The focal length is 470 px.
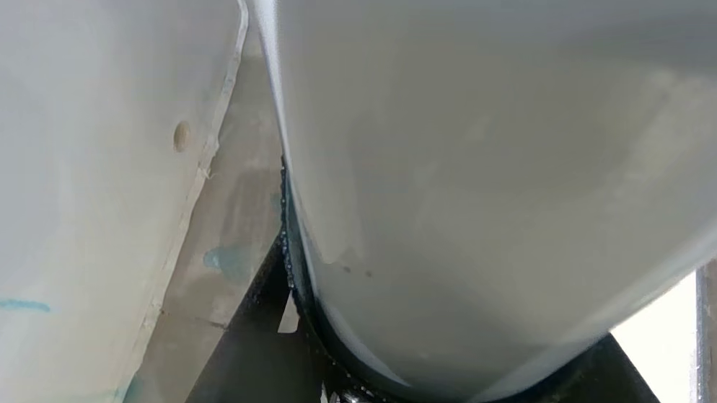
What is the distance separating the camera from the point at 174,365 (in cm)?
26.2

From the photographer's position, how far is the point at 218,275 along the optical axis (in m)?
0.279

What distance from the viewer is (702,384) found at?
0.232m

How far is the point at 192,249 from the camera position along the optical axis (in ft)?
0.940

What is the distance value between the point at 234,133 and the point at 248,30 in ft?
0.258

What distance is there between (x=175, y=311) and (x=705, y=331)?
296mm

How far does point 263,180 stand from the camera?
0.299 metres

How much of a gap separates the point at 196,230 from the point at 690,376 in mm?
290

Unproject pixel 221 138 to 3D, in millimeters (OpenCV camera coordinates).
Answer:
(-91, -41, 312)

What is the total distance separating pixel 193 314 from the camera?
0.272 m

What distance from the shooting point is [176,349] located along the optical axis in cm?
26.6

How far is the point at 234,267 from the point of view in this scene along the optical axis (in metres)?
0.280

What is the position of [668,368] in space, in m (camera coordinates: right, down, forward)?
(0.163, 0.088, 0.236)

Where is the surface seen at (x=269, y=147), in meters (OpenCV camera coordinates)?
(-0.058, -0.035, 0.306)

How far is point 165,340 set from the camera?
10.55 inches
